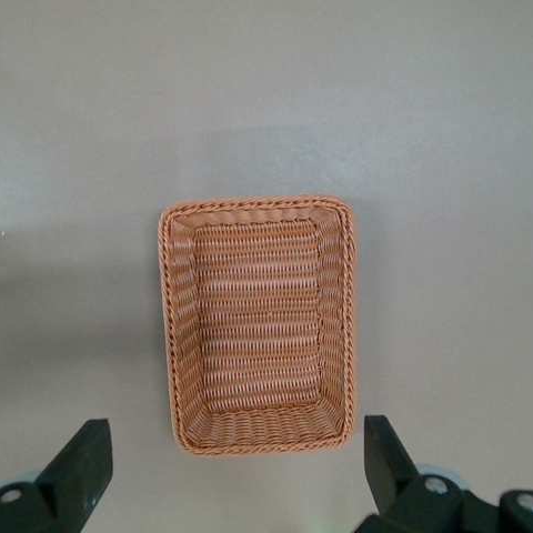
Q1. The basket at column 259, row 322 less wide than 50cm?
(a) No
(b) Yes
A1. (b)

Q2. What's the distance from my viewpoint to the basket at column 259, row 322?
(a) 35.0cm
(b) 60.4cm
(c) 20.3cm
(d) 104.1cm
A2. (b)

